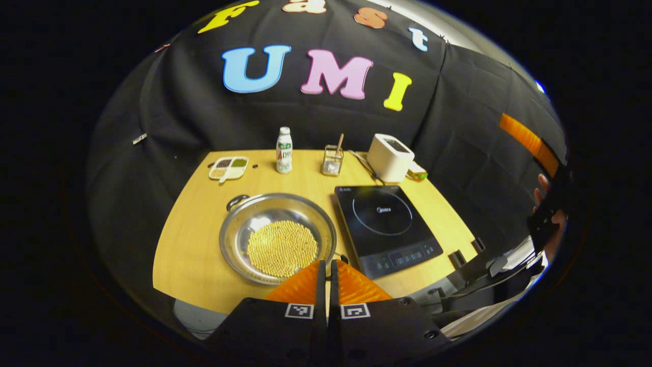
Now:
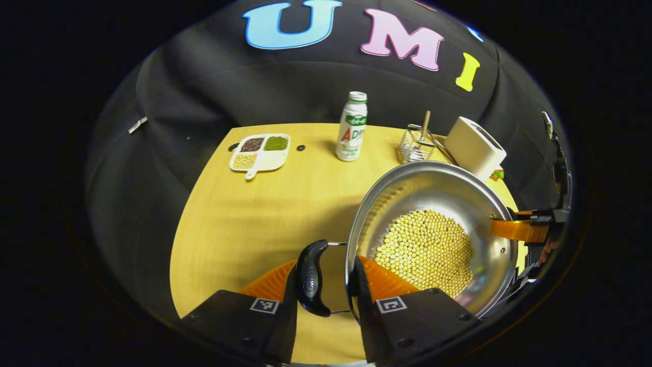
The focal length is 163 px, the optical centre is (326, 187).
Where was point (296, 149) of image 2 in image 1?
[252, 166]
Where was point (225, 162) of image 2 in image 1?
[205, 174]
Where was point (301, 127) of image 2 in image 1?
[257, 153]
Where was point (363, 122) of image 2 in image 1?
[289, 147]
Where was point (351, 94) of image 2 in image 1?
[281, 129]
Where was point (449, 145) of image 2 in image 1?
[369, 158]
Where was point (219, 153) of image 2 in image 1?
[200, 169]
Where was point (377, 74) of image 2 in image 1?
[312, 109]
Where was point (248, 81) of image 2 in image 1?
[223, 117]
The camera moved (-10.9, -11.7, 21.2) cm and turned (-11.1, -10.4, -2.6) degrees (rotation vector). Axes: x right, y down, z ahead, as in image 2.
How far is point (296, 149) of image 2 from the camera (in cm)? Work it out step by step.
Same point in image 1: (252, 166)
Lens distortion: too large to triangulate
Depth ≈ 46.0 cm
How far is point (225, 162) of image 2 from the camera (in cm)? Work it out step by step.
Same point in image 1: (205, 174)
Lens distortion: too large to triangulate
Depth ≈ 40.9 cm
